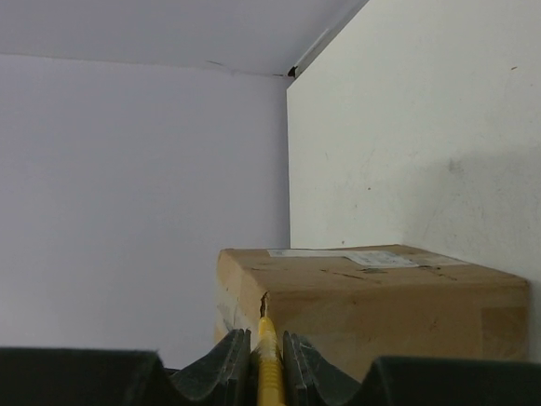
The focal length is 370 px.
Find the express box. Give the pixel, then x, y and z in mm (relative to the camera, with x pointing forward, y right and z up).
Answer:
(382, 301), at (231, 71, -62)

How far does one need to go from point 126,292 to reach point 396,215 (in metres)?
0.50

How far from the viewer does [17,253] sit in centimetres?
61.8

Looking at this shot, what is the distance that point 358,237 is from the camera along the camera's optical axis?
1.579 feet

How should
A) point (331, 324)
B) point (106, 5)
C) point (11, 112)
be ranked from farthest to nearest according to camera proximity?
point (11, 112) → point (106, 5) → point (331, 324)

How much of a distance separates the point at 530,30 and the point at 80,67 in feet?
2.13

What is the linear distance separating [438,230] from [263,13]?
393 mm

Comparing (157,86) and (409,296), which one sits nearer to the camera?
(409,296)

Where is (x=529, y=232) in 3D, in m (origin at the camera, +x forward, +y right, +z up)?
(0.257, 0.183, -0.021)

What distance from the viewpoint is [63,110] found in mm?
634

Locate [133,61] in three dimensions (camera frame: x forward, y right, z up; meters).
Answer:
(0.650, -0.244, 0.252)

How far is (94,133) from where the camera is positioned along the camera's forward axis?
0.65 metres

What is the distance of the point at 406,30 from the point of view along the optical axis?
1.274ft

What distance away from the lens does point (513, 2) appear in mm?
270

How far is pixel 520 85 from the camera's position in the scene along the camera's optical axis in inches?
10.43

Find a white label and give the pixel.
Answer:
[376,259]

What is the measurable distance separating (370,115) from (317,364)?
0.40 m

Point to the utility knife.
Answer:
(269, 367)

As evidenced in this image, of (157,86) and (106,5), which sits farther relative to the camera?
(157,86)

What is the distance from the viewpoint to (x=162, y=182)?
2.233 ft
